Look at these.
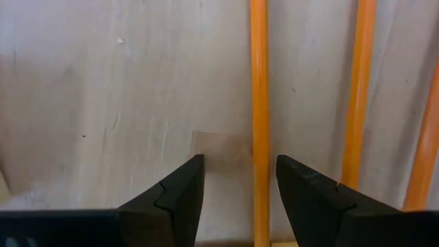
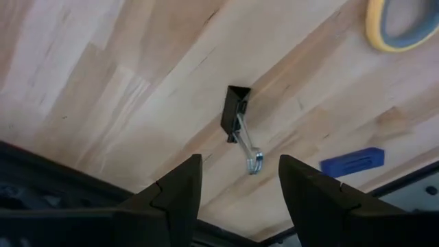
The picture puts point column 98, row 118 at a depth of 6.2 inches.
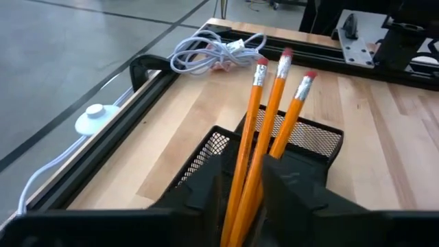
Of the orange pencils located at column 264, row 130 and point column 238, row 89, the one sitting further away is point column 238, row 89.
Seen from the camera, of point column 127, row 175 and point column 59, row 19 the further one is point column 59, row 19.
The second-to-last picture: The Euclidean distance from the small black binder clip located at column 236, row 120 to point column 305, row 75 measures 2.1 inches.
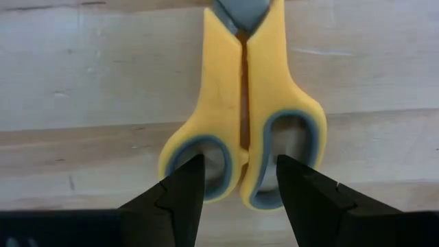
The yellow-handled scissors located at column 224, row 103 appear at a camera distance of 3.1 inches.
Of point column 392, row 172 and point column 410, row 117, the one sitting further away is point column 392, row 172.
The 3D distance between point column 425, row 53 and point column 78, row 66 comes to 4.8 inches.
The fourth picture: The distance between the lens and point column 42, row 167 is 4.3 inches.
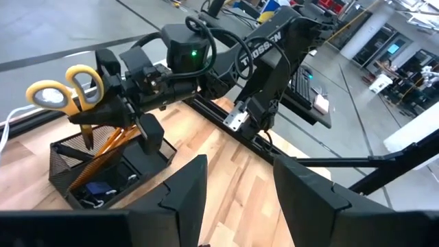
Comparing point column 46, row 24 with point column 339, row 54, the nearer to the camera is point column 46, row 24.
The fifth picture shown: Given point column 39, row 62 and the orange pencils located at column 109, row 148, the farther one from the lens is point column 39, row 62.
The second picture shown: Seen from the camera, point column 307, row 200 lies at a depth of 3.1 inches.
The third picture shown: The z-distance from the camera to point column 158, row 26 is 102.2 inches.
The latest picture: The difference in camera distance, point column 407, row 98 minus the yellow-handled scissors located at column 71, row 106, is 192.7 inches.
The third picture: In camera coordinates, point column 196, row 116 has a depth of 12.3 inches.
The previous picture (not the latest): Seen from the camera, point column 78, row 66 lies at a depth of 3.1 inches.
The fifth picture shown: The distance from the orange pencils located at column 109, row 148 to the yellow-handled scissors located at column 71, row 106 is 4.2 inches.
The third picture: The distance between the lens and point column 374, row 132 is 12.0 inches.
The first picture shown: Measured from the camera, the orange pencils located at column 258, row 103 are 4.0 inches away.
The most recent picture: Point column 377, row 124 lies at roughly 170.4 inches from the camera.
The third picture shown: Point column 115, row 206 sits 8.4 inches from the camera.
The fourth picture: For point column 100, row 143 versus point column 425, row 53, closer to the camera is point column 425, row 53.
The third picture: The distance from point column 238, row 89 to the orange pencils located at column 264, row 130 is 9.2 inches.
